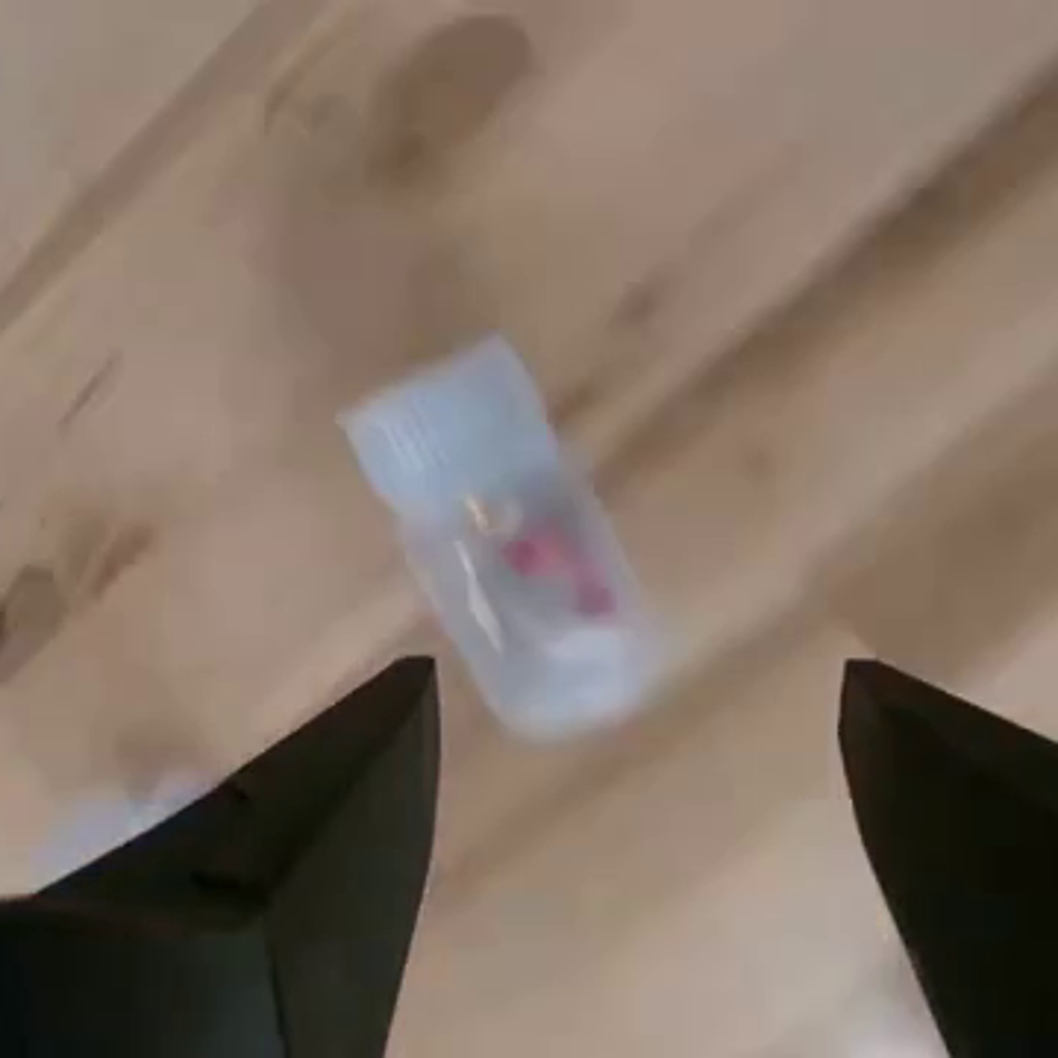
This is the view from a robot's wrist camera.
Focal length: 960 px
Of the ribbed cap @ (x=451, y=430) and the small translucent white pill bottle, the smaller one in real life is the ribbed cap.
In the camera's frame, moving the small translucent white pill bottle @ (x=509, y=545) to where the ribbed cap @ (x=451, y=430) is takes 10 millimeters to the left, 20 millimeters up and 6 millimeters back.
